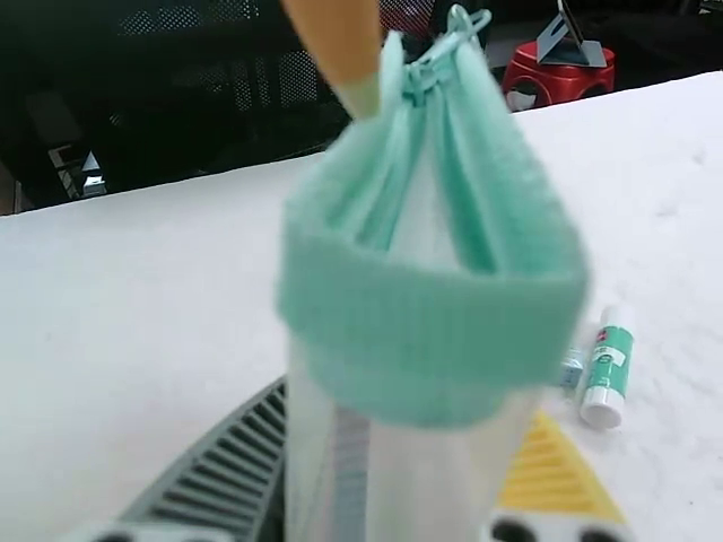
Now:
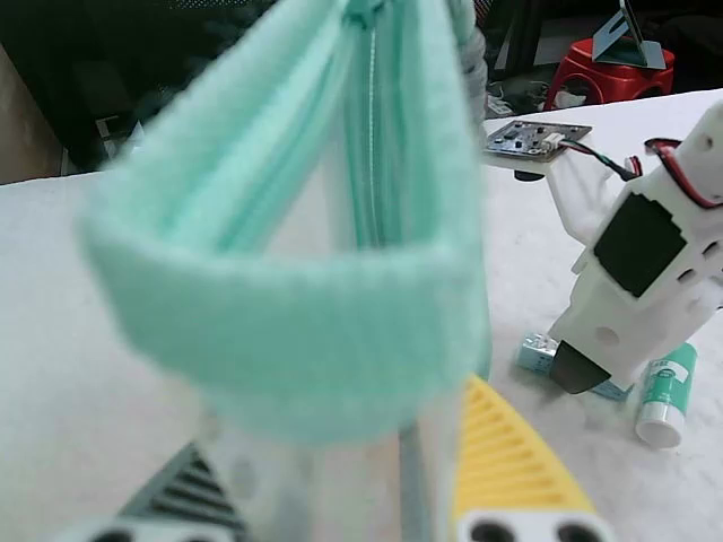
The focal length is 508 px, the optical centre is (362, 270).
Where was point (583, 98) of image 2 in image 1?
[534, 99]
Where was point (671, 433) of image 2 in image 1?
[612, 414]
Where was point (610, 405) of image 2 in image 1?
[558, 392]
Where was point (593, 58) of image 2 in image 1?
[538, 60]
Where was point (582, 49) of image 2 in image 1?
[527, 52]
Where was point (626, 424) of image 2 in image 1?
[572, 408]
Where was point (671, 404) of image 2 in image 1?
[611, 387]
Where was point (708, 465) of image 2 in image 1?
[649, 441]
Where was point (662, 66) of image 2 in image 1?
[603, 64]
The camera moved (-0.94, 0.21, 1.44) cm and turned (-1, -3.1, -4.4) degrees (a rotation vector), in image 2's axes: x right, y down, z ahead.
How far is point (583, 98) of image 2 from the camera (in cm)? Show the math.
Match in image 1: (534, 99)
Lens distortion: small
With the camera's turn undone = (534, 99) rotated by (1, 3.1, 4.4) degrees = (580, 101)
Parallax in x = 580 - 583 = -3 px, too small to triangulate
Depth: about 152.2 cm
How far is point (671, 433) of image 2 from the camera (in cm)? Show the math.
Match in image 1: (612, 414)
Lens distortion: small
With the camera's turn undone = (612, 414) rotated by (1, 3.1, 4.4) degrees = (634, 429)
Parallax in x = 634 - 671 = -37 px
Pixels from centre = 634 - 362 = 272 px
Depth = (focal length * move right - pixels from centre * move ahead) / parallax = (508 * (-0.94) - 272 * 1.44) / (-37) = (-477.52 - 391.68) / (-37) = -869.2 / (-37) = 23.5 cm
